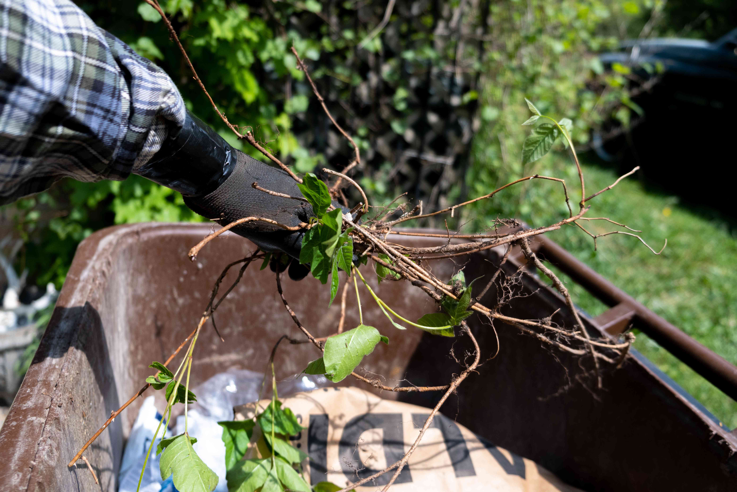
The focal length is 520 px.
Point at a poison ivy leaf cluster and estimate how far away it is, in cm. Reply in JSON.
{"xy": [324, 236], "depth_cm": 50.0}
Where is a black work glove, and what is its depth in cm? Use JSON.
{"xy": [231, 189], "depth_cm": 57.8}
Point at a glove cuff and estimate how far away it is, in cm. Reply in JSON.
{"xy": [191, 160], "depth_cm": 54.2}
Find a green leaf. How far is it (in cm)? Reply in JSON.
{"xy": [348, 350], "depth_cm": 50.5}
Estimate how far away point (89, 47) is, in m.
0.448
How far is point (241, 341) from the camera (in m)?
0.890
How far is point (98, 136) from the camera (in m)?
0.470
